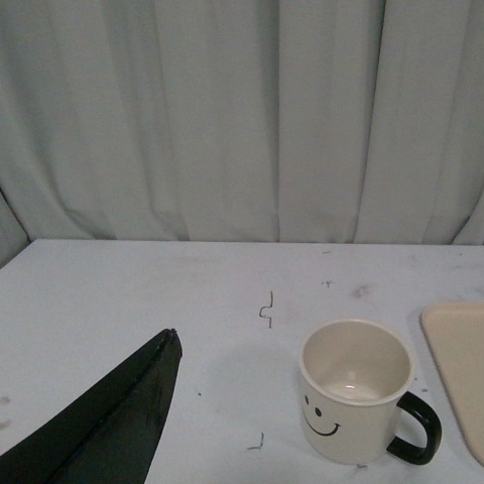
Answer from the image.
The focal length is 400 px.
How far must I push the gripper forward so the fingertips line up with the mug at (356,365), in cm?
20.3 cm or so.
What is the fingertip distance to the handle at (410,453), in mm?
Distance is 275 mm.
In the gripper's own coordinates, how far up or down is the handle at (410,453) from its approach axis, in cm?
The gripper should go 23.5 cm down.
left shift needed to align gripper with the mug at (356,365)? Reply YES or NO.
NO
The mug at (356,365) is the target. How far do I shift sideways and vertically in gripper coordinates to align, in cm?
The gripper should go 4.7 cm right and 22.4 cm down.
